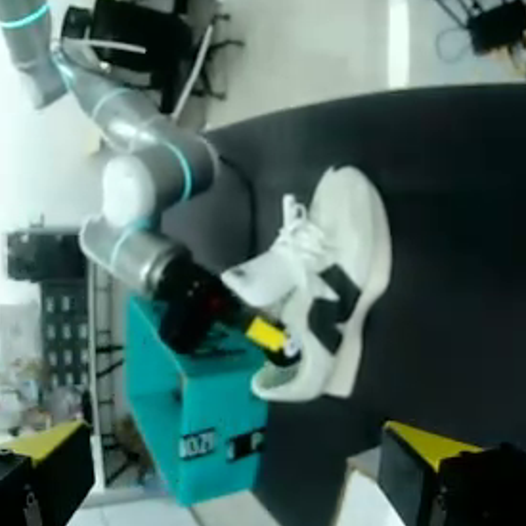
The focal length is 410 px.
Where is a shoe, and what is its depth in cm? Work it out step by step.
Position in the image: (324, 270)
Edges: (301, 206), (319, 394)
Span in pixels = √((319 - 301)² + (394 - 206)²) = 189 px
Actual span ≈ 22.3 cm
Distance from the camera = focal length · actual span / span in pixels = 410 · 22.3 / 189 = 48.4 cm
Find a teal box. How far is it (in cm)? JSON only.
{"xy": [201, 419], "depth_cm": 60.6}
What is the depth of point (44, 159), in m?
2.845
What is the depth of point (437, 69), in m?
1.019
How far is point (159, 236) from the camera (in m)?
0.576
